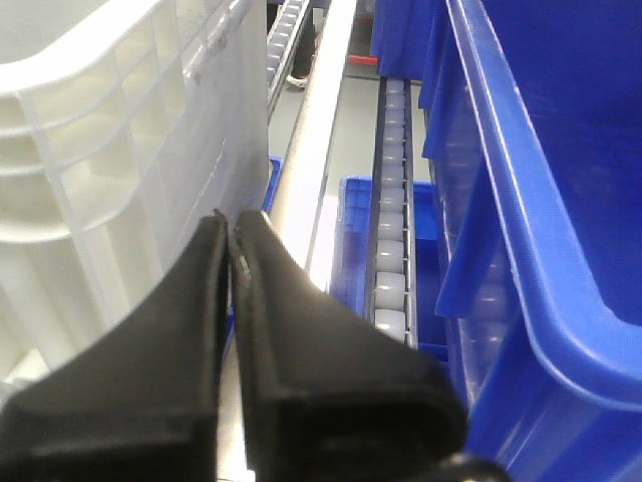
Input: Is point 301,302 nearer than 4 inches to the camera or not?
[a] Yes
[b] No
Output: a
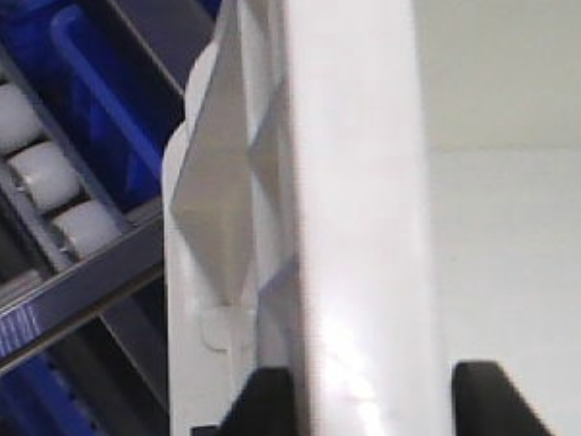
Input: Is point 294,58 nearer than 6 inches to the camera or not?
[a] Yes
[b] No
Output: a
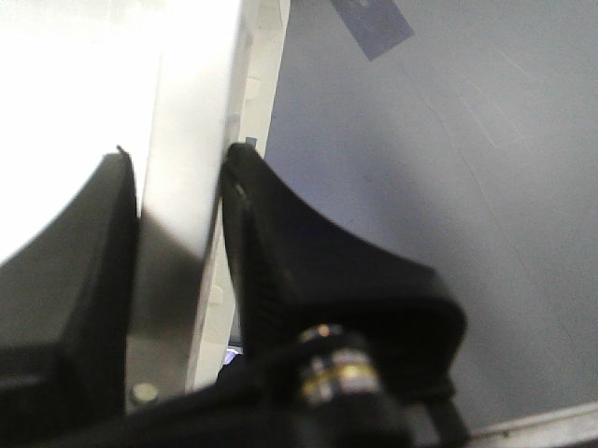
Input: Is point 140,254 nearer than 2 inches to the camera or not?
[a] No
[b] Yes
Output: a
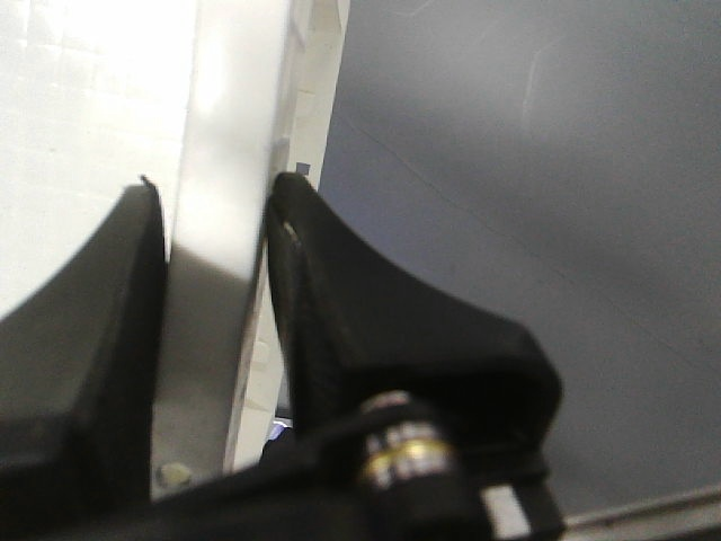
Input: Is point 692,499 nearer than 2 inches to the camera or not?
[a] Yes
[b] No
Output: b
